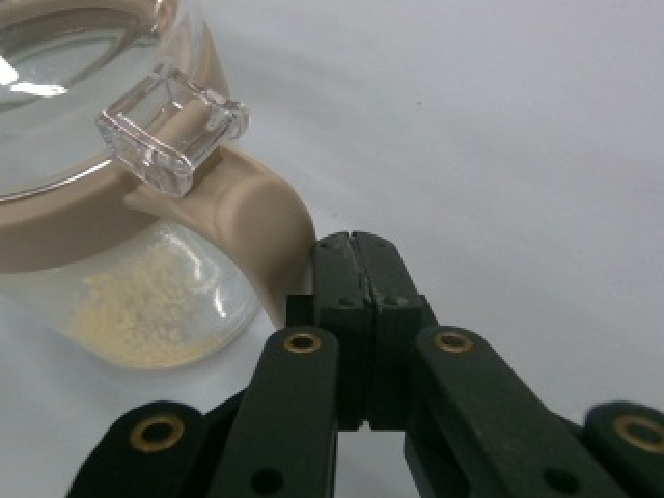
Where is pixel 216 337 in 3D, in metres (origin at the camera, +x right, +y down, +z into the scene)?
(-0.041, 0.031, 0.158)

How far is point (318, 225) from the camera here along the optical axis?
0.173 metres

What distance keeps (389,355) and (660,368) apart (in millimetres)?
94

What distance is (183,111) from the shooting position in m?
0.079

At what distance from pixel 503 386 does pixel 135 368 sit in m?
0.137

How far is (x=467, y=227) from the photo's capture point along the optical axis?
0.159 m

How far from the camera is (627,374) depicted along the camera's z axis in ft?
0.415

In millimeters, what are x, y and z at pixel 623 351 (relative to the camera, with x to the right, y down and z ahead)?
(82, 29, 130)

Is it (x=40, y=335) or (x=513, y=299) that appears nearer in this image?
(x=513, y=299)

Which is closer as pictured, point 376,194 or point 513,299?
point 513,299

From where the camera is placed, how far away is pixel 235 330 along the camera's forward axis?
158 millimetres

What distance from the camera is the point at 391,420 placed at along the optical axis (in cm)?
8.1

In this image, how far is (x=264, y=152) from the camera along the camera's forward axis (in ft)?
0.647

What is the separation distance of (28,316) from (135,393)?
0.219 feet

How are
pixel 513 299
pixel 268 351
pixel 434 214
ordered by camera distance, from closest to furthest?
pixel 268 351 < pixel 513 299 < pixel 434 214

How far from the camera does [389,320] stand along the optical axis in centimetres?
7.8

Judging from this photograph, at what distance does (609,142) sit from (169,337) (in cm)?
17.1

